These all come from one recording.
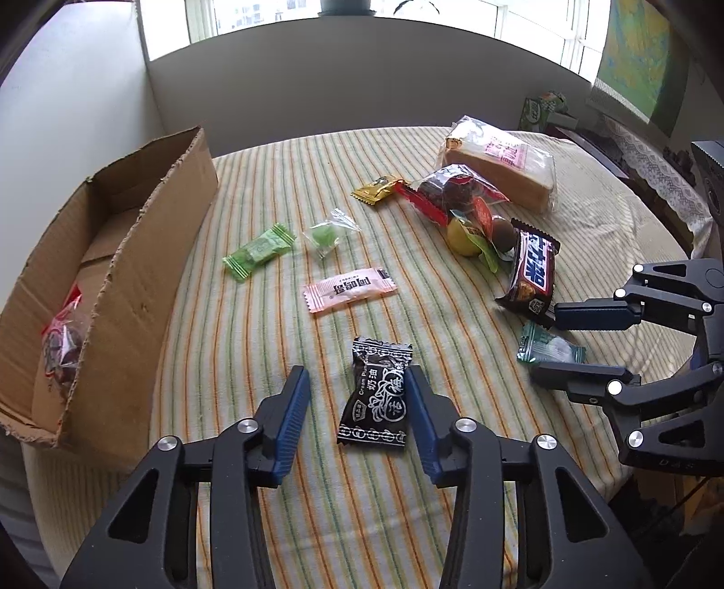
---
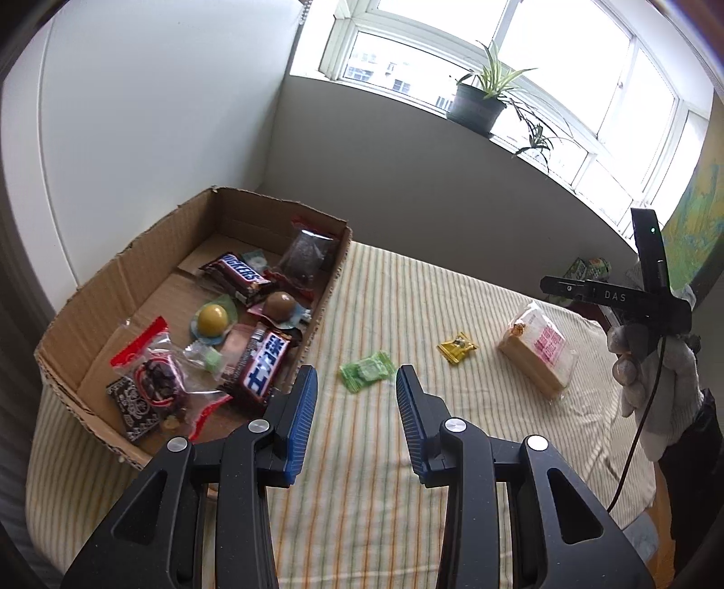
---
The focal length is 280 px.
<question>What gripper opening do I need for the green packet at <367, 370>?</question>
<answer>0.9 inches</answer>
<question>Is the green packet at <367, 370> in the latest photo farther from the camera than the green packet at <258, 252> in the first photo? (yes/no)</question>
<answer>Yes</answer>
